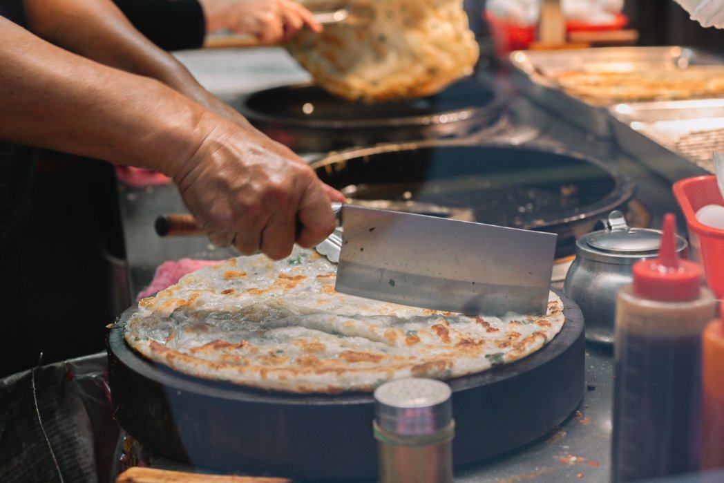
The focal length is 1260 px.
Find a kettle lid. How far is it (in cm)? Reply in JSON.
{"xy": [626, 238], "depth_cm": 109.3}
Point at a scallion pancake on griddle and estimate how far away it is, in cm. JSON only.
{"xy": [316, 331], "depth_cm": 104.2}
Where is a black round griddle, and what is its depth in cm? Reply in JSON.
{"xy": [486, 183], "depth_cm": 168.2}
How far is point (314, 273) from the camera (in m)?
1.179
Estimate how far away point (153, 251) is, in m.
1.461
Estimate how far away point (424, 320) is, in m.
1.056
